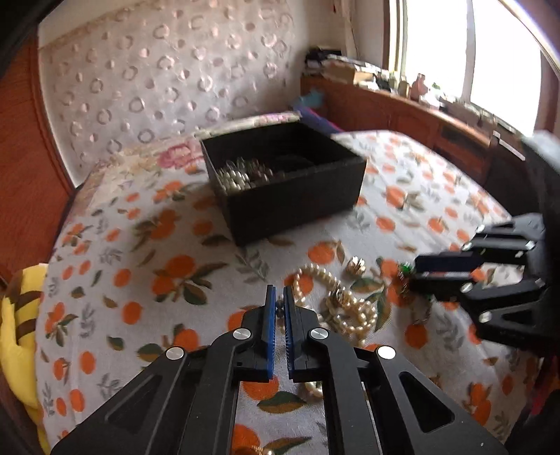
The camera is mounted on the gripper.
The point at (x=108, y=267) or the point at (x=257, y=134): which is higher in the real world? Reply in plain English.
It's the point at (x=257, y=134).
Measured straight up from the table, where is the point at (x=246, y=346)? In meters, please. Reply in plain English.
It's 0.056 meters up.
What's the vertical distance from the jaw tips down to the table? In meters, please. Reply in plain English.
I'd estimate 0.018 meters.
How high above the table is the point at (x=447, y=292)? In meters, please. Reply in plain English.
Its height is 0.026 meters.
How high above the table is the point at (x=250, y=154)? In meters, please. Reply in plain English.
It's 0.023 meters up.
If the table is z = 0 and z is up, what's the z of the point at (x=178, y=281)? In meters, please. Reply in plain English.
It's 0.000 meters up.
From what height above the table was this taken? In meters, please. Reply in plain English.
It's 0.138 meters up.
